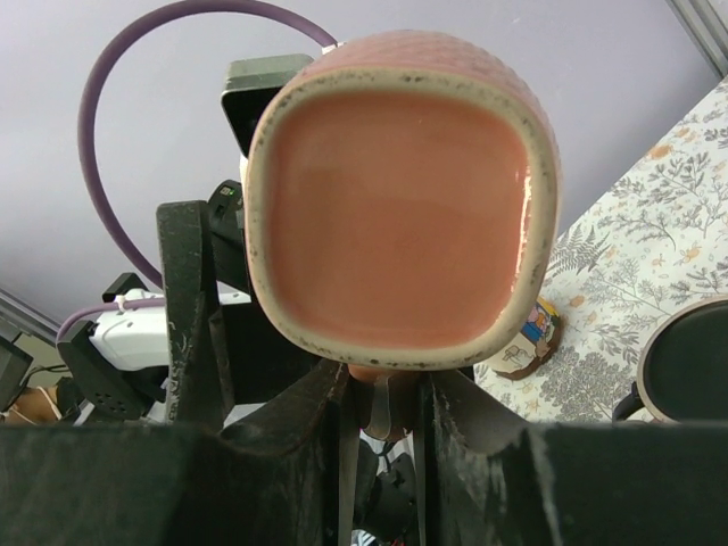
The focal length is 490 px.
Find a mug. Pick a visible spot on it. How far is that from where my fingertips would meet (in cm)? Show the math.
Where the fingertips would meet: at (386, 339), depth ≈ 14.9 cm
Mug: at (403, 182), depth ≈ 7.9 cm
Forward = object depth - fingertip depth = 7.9 - 14.9 = -7.0 cm
Right of the fingertips ≈ 0.3 cm
Down from the fingertips ≈ -3.4 cm
Straight-line distance = √(forward² + right² + down²) = √((-7.0)² + 0.3² + (-3.4)²) = 7.8 cm
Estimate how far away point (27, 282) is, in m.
0.77
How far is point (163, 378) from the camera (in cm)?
48.7
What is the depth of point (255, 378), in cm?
23.7
